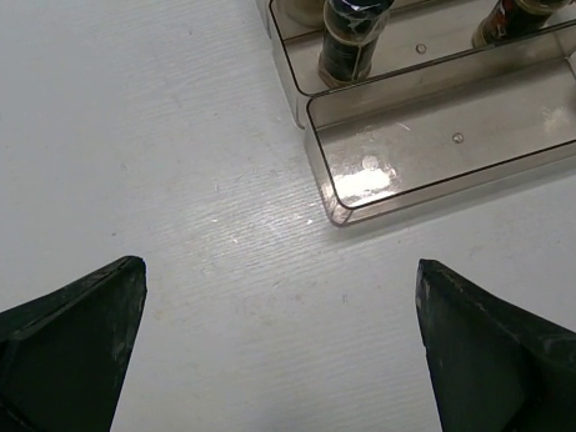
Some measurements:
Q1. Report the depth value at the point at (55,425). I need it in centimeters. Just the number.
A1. 9.8

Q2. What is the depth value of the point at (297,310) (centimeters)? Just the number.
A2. 34.6

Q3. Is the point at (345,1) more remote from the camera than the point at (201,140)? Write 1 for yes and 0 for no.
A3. 0

